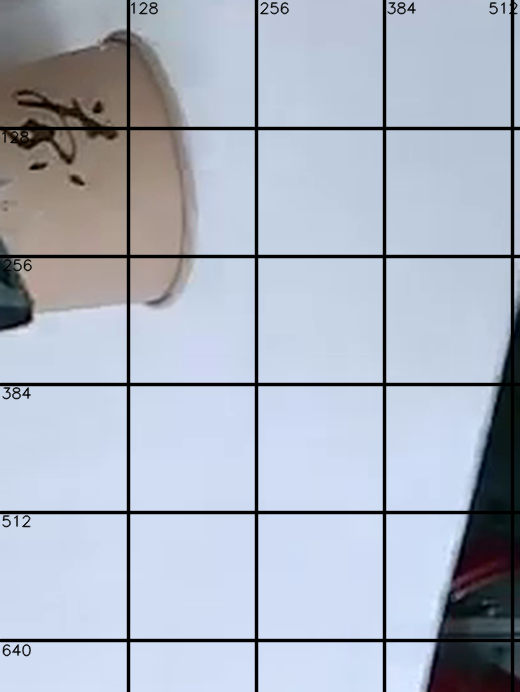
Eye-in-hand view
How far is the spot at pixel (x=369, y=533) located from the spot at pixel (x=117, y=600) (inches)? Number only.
4.3
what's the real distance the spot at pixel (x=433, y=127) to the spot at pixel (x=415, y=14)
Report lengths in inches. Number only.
1.6
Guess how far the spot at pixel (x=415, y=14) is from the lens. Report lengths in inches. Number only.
16.2
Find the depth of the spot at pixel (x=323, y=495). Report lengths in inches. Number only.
16.8
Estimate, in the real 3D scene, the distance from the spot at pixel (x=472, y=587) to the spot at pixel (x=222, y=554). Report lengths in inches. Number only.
44.8
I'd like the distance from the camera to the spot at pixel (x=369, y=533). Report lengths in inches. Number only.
17.4
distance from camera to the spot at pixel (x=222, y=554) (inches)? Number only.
15.9
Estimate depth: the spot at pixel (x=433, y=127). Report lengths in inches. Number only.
16.7
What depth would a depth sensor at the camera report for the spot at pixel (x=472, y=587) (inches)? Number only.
58.4
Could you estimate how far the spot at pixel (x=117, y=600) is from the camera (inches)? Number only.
15.0
